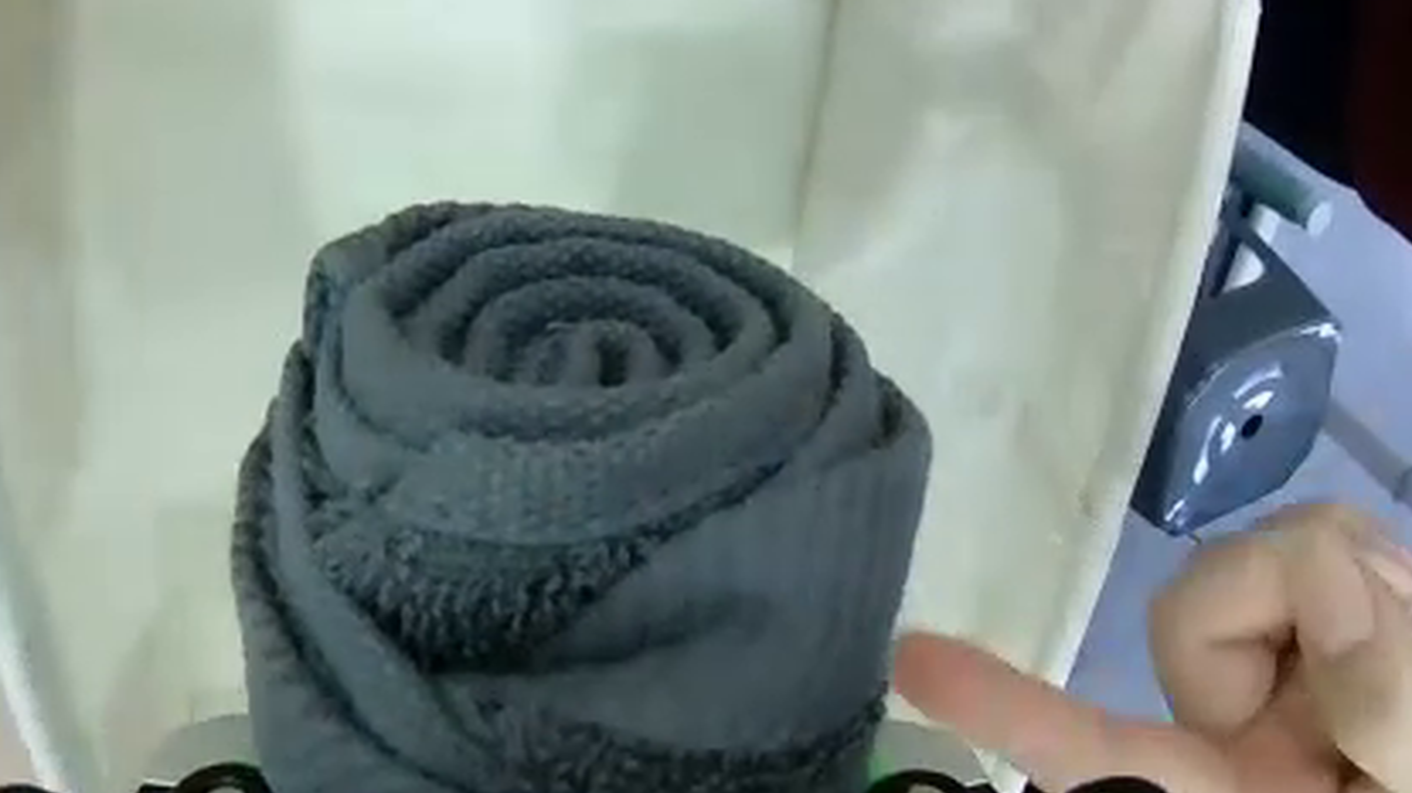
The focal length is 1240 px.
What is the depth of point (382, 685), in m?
0.091
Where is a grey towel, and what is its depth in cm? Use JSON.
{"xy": [580, 508], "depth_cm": 9.1}
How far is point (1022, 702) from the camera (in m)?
0.202
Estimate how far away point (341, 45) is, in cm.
26.5
